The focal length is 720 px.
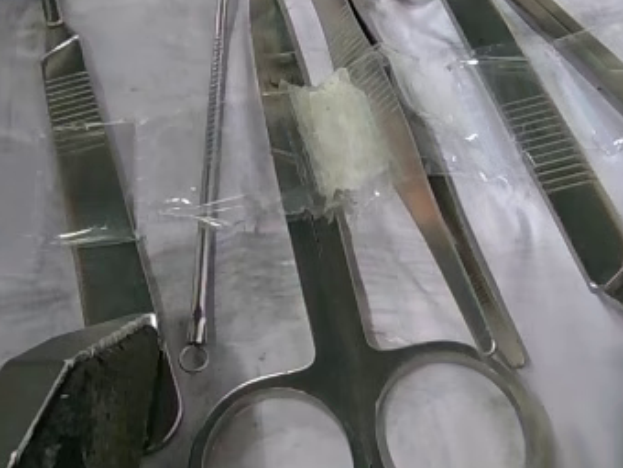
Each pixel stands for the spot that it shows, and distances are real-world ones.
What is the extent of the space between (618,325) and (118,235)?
7.8 centimetres

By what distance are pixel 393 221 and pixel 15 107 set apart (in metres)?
0.08

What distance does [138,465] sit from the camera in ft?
0.29

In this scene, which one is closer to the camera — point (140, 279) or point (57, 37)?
point (140, 279)

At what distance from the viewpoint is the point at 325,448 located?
0.10 metres

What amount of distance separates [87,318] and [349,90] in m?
0.06

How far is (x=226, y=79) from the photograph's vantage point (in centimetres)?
14.3

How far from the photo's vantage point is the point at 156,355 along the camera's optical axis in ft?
0.32

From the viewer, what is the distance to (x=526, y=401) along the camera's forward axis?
0.319 ft

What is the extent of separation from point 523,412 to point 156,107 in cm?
8.7

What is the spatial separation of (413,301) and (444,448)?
24 mm

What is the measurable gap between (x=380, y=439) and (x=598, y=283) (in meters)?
0.04

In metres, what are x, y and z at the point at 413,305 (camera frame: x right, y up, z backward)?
(0.015, -0.011, -0.109)

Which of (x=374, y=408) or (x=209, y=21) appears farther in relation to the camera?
(x=209, y=21)

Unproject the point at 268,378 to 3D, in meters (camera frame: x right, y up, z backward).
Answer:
(-0.006, -0.021, -0.102)

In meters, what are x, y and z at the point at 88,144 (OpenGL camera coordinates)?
(-0.040, 0.016, -0.133)

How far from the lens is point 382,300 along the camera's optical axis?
11.0 cm

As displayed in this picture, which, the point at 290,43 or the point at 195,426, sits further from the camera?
the point at 290,43

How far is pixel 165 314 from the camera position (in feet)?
0.36

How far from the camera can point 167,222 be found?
120mm

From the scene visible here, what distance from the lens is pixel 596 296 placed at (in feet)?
0.35
